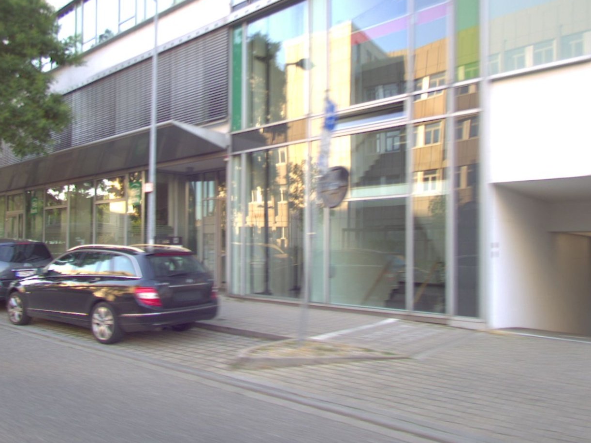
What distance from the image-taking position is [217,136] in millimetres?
11686

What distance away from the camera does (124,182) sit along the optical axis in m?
15.9

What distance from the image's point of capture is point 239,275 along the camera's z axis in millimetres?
11905

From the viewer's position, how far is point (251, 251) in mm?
12279

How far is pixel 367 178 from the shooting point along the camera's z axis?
12.3 m

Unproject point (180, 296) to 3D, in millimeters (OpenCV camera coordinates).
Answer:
(-1674, 1062, 6836)

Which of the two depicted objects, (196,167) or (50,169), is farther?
(50,169)

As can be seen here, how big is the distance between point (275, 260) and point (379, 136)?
425 centimetres

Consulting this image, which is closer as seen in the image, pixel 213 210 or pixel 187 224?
pixel 213 210

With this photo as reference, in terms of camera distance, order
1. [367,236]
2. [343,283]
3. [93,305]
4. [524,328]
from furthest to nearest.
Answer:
[367,236]
[343,283]
[524,328]
[93,305]

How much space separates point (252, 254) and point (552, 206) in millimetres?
7381

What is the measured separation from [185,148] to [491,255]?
24.0 ft

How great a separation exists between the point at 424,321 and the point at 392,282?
4797 millimetres

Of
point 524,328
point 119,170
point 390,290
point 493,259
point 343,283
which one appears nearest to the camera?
point 493,259

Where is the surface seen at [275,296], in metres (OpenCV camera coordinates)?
(-0.56, 1.98, 13.12)

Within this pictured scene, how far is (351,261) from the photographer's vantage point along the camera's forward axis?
472 inches

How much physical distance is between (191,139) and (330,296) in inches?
191

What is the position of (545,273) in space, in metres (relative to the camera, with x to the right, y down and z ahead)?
(5.75, 1.19, 12.14)

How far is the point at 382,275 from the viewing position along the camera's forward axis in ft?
43.4

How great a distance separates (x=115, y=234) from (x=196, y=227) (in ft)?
9.05

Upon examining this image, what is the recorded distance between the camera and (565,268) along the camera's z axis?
14.3 metres

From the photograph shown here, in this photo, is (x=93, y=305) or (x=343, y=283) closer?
(x=93, y=305)

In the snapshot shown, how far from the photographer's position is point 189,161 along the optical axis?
504 inches
